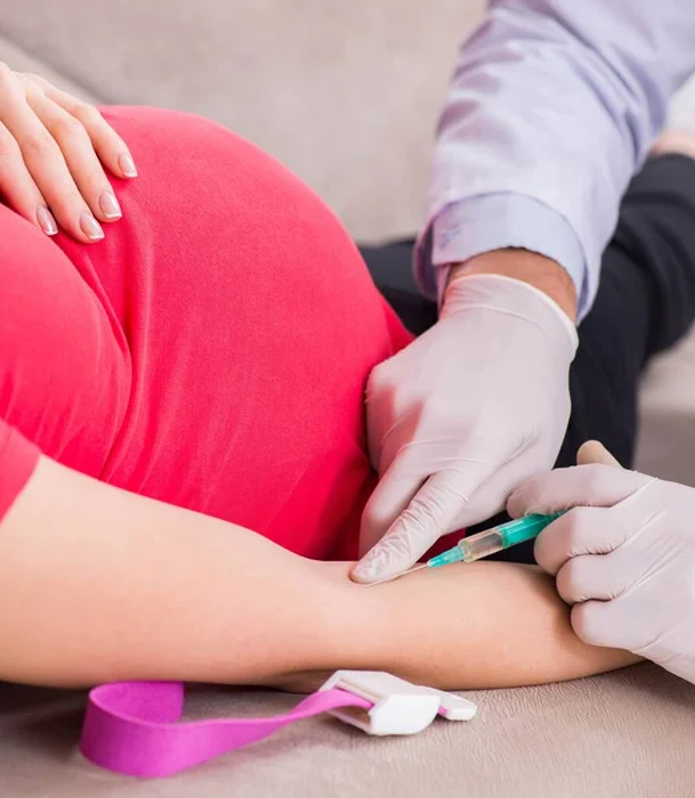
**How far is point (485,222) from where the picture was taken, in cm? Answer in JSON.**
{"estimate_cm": 96}

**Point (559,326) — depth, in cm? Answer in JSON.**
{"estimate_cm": 90}

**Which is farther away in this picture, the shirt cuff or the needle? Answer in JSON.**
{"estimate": "shirt cuff"}

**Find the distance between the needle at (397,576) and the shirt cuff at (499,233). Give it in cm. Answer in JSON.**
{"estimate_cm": 30}

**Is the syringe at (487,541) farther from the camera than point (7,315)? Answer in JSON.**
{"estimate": true}

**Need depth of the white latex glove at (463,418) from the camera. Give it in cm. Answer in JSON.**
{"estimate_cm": 80}

